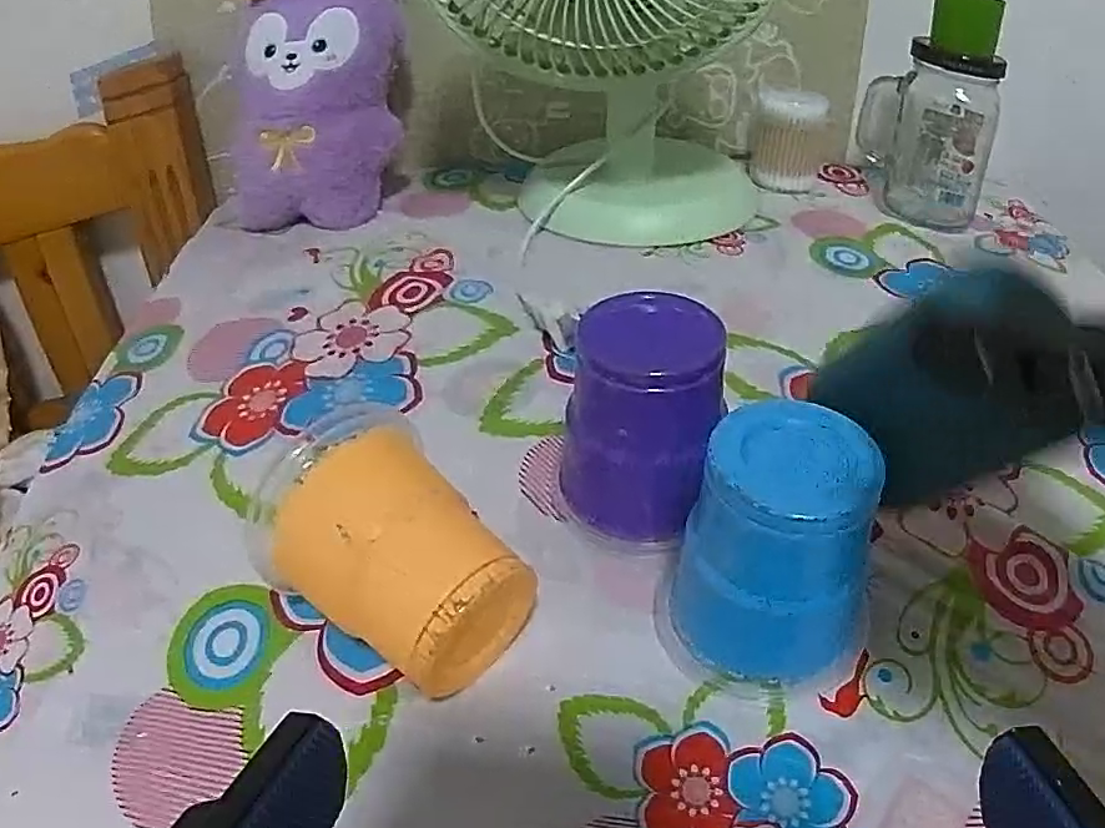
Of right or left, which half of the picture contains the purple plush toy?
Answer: left
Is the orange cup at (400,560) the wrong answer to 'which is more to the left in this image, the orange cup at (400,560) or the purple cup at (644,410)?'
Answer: no
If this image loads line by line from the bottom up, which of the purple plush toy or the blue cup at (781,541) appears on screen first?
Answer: the blue cup
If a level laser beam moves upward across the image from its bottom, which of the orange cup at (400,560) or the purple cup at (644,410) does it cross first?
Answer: the orange cup
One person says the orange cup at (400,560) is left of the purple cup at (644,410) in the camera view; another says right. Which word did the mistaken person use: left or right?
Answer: right
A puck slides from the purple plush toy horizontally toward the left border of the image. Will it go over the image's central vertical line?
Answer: no
